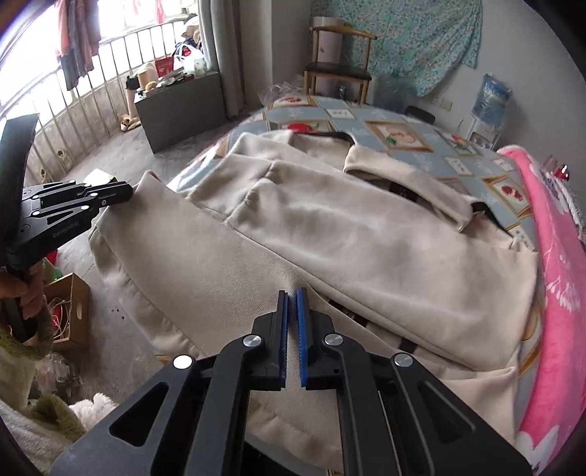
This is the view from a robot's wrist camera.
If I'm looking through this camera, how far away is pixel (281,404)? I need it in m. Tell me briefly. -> Depth: 0.122 meters.
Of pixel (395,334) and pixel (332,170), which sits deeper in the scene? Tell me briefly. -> That's pixel (332,170).
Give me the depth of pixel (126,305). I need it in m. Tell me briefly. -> It's about 0.157 meters away.
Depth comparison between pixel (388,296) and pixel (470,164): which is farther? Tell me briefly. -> Pixel (470,164).
